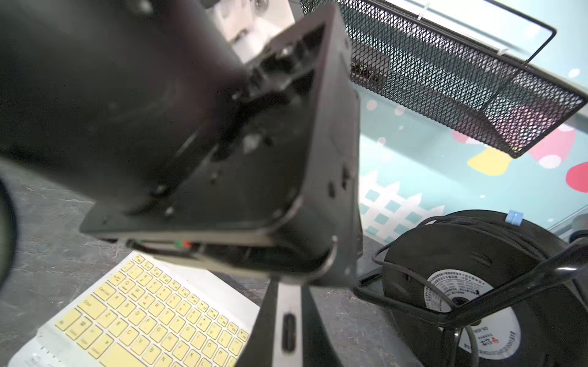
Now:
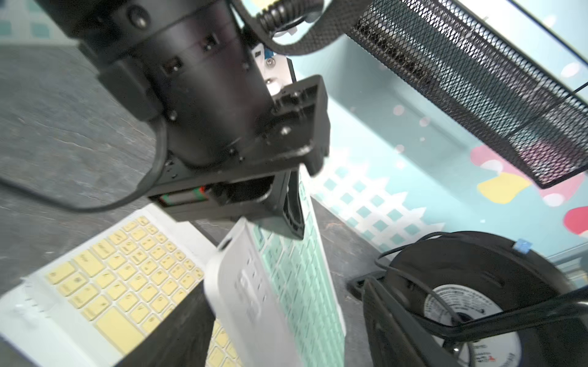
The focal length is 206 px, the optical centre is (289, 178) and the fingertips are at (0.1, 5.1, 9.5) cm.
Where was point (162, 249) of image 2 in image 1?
[158, 282]
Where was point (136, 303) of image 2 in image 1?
[137, 337]
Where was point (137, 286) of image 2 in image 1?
[137, 321]
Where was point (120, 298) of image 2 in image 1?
[122, 334]
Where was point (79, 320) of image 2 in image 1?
[87, 359]
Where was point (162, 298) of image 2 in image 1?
[161, 328]
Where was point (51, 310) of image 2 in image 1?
[61, 355]
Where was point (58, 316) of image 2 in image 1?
[68, 359]
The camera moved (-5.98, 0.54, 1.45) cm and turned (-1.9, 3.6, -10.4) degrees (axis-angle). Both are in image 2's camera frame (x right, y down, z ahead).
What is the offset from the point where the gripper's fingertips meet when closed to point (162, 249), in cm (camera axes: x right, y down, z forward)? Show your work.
Same point in image 1: (158, 282)
Lens distortion: small
With the camera's turn undone = (158, 282) rotated by (1.9, -3.6, 10.4) degrees = (124, 251)
Parallax in x = 124 - 162 = -38 px
Pixels from centre = 124 - 289 = -165 px
Depth = (focal length * move right - pixels from centre * move ahead) / parallax = (206 * (-5.98) - (-165) * 1.45) / (-38) = (-1231.88 - (-239.25)) / (-38) = -992.63 / (-38) = 26.1 cm
Right of the camera: about -16.1 cm
Down from the camera: about 8.5 cm
Offset = (right, down, depth) - fingertips = (-16.1, 8.5, 26.1) - (0.1, 5.1, 9.5) = (-16.2, 3.4, 16.6) cm
Would closing now pinch that exact spot? no
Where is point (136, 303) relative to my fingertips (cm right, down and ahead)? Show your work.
Same point in image 1: (137, 337)
Lens distortion: small
With the camera's turn undone = (137, 337) rotated by (1.9, -3.6, 10.4) degrees = (93, 303)
Parallax in x = 93 - 136 = -43 px
Pixels from centre = 93 - 289 = -196 px
Depth = (focal length * move right - pixels from centre * move ahead) / parallax = (206 * (-5.98) - (-196) * 1.45) / (-43) = (-1231.88 - (-284.2)) / (-43) = -947.68 / (-43) = 22.0 cm
Right of the camera: about -16.3 cm
Down from the camera: about 12.6 cm
Offset = (right, down, depth) - fingertips = (-16.3, 12.6, 22.0) - (0.1, 5.1, 9.5) = (-16.4, 7.5, 12.5) cm
Would closing now pinch that exact spot? no
